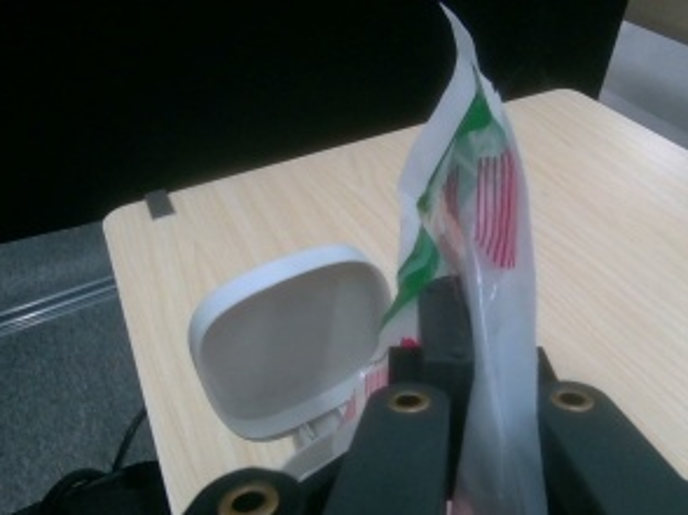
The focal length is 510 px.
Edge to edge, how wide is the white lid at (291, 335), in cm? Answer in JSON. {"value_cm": 7.3}
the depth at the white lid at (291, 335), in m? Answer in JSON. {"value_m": 0.180}
